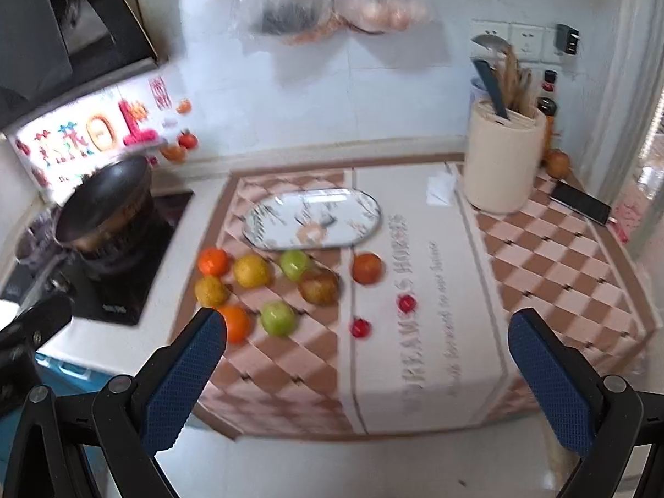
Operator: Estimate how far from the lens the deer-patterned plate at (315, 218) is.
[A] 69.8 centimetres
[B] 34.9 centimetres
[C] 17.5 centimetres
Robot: A
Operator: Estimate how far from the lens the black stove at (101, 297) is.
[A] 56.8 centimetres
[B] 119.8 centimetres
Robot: A
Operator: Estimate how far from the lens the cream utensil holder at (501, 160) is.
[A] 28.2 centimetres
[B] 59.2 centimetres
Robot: B
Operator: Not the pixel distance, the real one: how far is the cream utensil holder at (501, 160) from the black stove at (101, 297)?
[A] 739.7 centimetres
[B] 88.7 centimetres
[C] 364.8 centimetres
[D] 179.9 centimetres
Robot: B
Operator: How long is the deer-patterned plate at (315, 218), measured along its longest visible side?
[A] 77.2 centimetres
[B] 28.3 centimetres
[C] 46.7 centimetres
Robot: B
